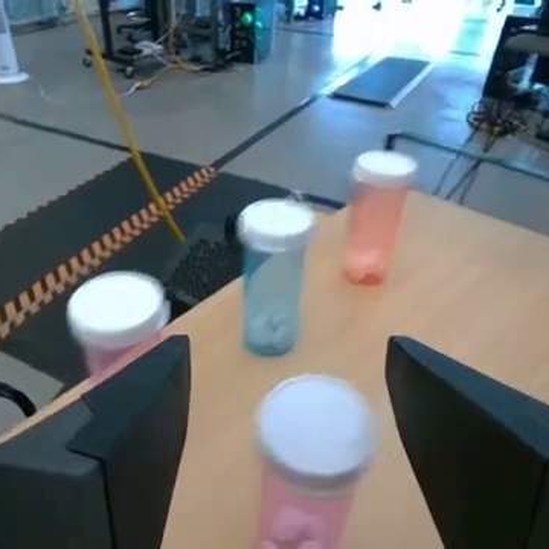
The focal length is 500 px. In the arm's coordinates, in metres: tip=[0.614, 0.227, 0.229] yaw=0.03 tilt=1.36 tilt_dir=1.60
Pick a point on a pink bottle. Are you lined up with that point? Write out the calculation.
Pink bottle: at (305, 467)
Where the gripper would land if lowered vertically: (283, 397)
Error right in the image: about 0.004 m
Error up in the image: about -0.017 m
Image right, in the arm's axes = (cos(yaw), sin(yaw)) = (cos(0.03), sin(0.03)) = (1.000, 0.030)
Image up, in the arm's axes = (-sin(yaw), cos(yaw)) = (-0.030, 1.000)
Move = error right * image right + error up * image up = 0.004 * (1.000, 0.030) + (-0.017) * (-0.030, 1.000) = (0.005, -0.017) m
Goal = tip + move = (0.614, 0.227) + (0.005, -0.017) = (0.619, 0.210) m
Distance to move = sqrt(0.005^2 + (-0.017)^2) = 0.018 m
Lined up (within 0.02 m)? 0.018 < 0.02, so yes
